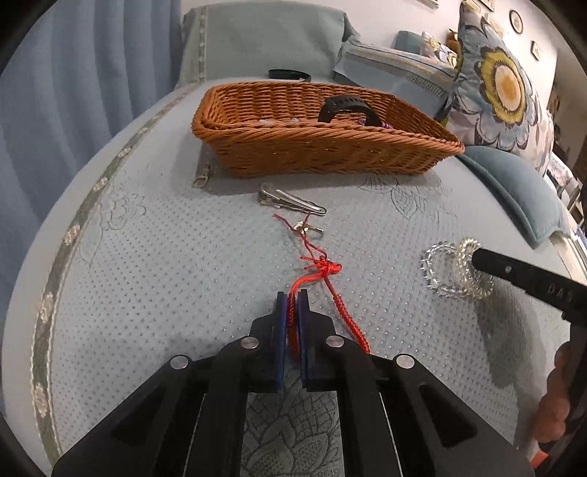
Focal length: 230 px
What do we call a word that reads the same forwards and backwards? A word that reads the same both ways is called a palindrome.
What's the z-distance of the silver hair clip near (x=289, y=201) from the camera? ~7.0 inches
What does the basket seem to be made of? Woven wicker
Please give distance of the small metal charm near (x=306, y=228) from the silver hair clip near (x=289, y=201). ~1.1 inches
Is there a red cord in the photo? Yes, there is.
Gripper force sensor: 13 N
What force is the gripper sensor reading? The gripper force sensor reads 13 N.
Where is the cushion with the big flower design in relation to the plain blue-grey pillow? The flowered cushion is behind the plain blue-grey pillow.
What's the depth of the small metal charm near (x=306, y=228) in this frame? ~6.5 inches
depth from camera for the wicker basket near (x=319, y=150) ~7.1 inches
